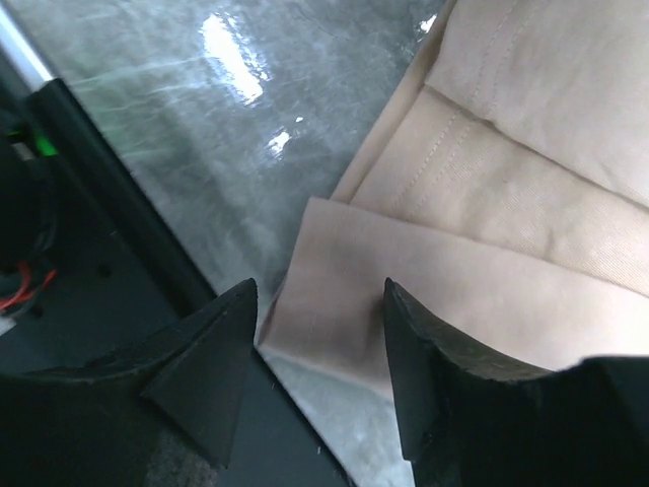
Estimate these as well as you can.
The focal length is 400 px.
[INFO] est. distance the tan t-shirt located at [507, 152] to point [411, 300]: 0.067 meters
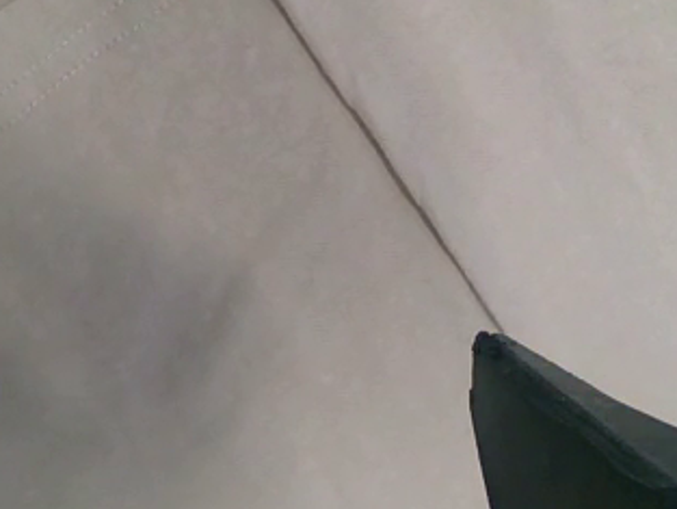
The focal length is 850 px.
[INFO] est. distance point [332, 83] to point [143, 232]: 0.068 meters
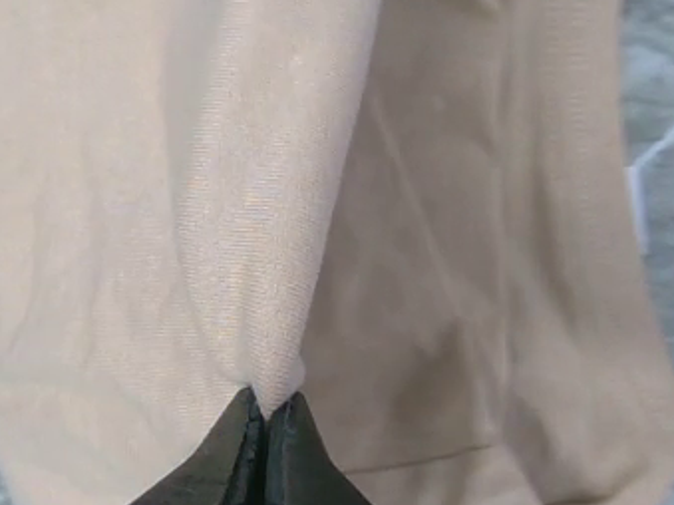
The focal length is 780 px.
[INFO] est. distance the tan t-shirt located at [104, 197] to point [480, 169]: 0.129 meters
